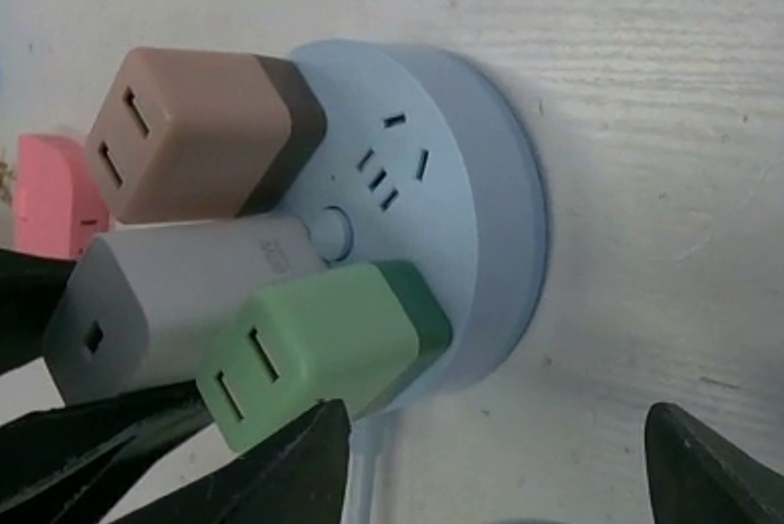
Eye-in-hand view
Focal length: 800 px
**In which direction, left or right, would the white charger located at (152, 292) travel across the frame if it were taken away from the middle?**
Left.

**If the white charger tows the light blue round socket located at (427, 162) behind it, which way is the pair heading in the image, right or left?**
Left.

